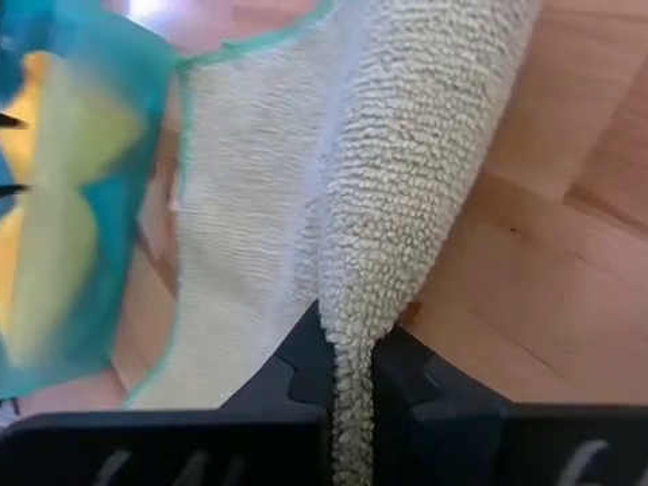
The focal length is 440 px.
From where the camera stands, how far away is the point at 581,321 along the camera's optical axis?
10.7 cm

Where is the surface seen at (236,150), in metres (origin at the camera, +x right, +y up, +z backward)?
(-0.040, 0.042, -0.198)

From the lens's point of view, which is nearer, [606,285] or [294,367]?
[294,367]

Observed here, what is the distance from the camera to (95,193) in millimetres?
257

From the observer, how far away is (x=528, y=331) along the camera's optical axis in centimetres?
11.5

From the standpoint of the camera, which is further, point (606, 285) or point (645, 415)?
point (606, 285)

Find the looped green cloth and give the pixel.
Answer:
(402,177)

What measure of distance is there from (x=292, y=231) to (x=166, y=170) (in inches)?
4.90

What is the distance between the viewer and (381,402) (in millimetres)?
72

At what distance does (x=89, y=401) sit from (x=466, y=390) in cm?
34.2

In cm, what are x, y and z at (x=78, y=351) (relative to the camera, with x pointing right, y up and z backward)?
(-16.8, -7.5, -29.0)

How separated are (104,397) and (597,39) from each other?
33.8 centimetres

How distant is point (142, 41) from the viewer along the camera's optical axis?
25.3cm

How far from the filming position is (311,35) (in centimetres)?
17.1

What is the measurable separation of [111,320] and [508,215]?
271 mm

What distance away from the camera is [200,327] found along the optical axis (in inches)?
8.21

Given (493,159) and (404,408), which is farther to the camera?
(493,159)

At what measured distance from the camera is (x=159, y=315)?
25.3cm
